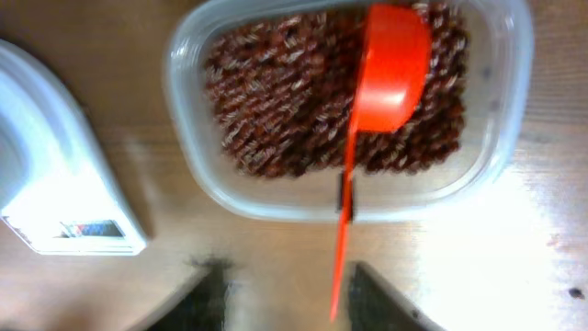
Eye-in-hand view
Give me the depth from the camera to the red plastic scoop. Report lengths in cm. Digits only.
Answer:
12.2
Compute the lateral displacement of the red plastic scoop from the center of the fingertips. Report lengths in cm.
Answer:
4.3 right
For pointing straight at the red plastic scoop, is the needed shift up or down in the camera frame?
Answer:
up
